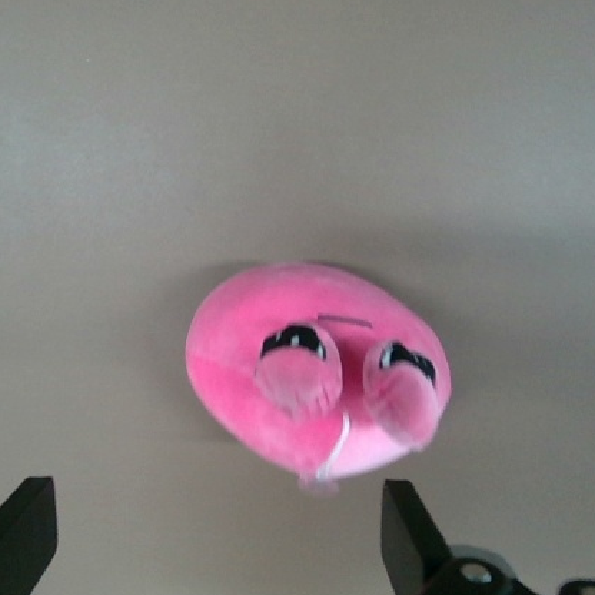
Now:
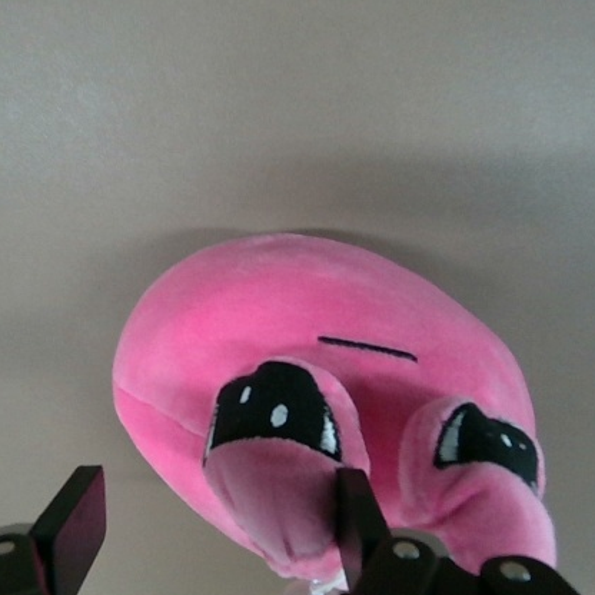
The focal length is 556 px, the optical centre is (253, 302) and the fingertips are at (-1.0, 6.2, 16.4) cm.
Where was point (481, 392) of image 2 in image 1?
[407, 342]
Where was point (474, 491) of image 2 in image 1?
[396, 374]
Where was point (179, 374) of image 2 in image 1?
[236, 340]
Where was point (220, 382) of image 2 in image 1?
[262, 340]
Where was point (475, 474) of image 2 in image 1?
[397, 366]
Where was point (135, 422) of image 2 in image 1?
[204, 378]
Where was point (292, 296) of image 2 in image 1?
[302, 294]
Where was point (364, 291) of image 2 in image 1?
[343, 291]
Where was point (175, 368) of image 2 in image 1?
[234, 337]
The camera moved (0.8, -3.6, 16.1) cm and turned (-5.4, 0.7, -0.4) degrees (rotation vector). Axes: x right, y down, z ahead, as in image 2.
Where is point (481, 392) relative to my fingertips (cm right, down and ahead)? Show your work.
Same point in image 1: (407, 342)
Lens distortion: small
With the camera's turn undone = (407, 342) rotated by (5.4, -0.7, 0.4) degrees = (399, 291)
Parallax in y = 291 - 392 = -101 px
Pixels from centre = 291 - 302 = -11 px
Depth = (focal length × move down - pixels from centre × move ahead) / parallax = (556 × (-3.6) - (-11) × 16.1) / (-101) = (-2001.6 - (-177.1)) / (-101) = -1824.5 / (-101) = 18.1 cm
Right of the camera = (x - centre x) × depth / focal length = (481 - 253) × 18.1 / 556 = 7.4 cm
Down from the camera = (y - centre y) × depth / focal length = (392 - 302) × 18.1 / 556 = 2.9 cm
Offset = (right, down, depth) - fingertips = (7.4, 2.9, 18.1) - (-1.0, 6.2, 16.4) = (8.4, -3.3, 1.7) cm
Would closing now pinch that exact spot? no
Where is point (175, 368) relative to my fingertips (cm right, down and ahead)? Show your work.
Same point in image 1: (234, 337)
Lens distortion: small
With the camera's turn undone = (234, 337) rotated by (5.4, -0.7, 0.4) degrees = (227, 284)
Parallax in y = 284 - 368 = -84 px
Pixels from centre = 284 - 302 = -18 px
Depth = (focal length × move down - pixels from centre × move ahead) / parallax = (556 × (-3.6) - (-18) × 16.1) / (-84) = (-2001.6 - (-289.8)) / (-84) = -1711.8 / (-84) = 20.4 cm
Right of the camera = (x - centre x) × depth / focal length = (175 - 253) × 20.4 / 556 = -2.9 cm
Down from the camera = (y - centre y) × depth / focal length = (368 - 302) × 20.4 / 556 = 2.4 cm
Offset = (right, down, depth) - fingertips = (-2.9, 2.4, 20.4) - (-1.0, 6.2, 16.4) = (-1.9, -3.8, 4.0) cm
Would closing now pinch that exact spot? no
